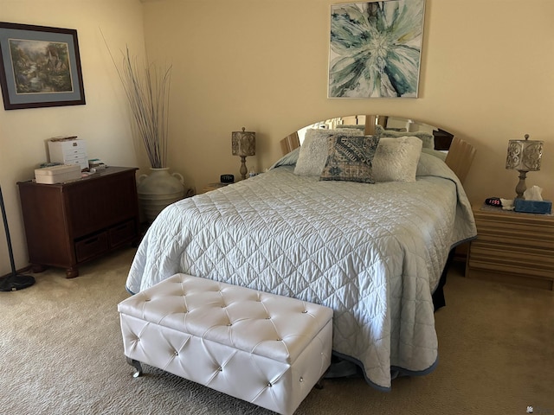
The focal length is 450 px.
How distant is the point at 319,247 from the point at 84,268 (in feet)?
7.81

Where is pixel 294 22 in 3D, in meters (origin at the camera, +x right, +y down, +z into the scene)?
(0.16, -1.65, 4.03)

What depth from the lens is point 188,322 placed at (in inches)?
75.5

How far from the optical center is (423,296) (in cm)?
203

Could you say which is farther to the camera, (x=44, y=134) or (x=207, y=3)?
(x=207, y=3)

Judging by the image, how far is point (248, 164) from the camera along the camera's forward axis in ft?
14.8

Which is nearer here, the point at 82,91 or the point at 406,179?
the point at 406,179

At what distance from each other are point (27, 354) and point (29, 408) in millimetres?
499

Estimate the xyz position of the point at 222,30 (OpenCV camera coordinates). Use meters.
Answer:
(-0.52, -1.71, 4.34)

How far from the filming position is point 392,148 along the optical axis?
11.2 ft

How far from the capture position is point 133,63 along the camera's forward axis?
4539 millimetres

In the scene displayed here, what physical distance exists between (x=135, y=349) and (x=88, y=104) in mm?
2691

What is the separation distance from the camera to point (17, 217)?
349 cm

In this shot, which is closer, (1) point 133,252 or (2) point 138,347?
(2) point 138,347

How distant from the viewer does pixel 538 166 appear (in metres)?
3.24

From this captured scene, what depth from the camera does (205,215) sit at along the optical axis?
8.08 ft

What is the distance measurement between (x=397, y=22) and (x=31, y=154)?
3109 mm

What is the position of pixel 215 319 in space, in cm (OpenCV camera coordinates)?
(-26, 48, 192)

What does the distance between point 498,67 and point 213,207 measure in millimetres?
2487

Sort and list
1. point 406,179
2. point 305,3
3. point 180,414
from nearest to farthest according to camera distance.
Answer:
1. point 180,414
2. point 406,179
3. point 305,3

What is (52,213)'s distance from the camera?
11.1ft

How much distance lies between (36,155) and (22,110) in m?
0.36

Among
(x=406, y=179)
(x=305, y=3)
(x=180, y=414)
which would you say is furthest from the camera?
(x=305, y=3)
